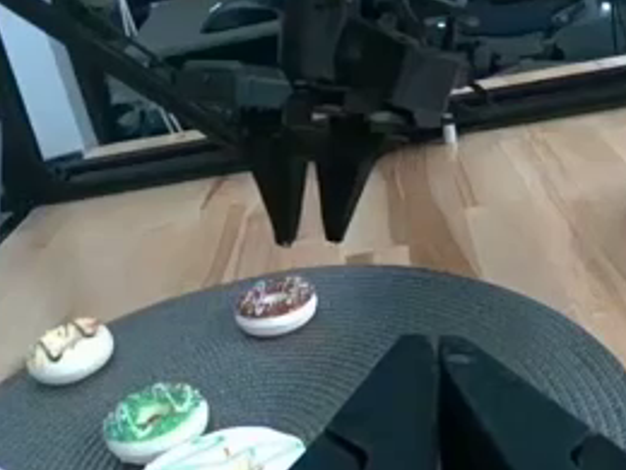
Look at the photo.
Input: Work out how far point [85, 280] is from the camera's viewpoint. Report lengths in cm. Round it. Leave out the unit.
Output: 61
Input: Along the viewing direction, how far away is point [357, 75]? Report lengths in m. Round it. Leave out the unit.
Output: 0.43
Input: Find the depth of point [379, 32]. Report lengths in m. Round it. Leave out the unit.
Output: 0.41
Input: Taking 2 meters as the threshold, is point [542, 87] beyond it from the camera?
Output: No.
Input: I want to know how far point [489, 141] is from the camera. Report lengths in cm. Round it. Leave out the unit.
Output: 72
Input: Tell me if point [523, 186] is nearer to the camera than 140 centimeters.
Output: Yes.
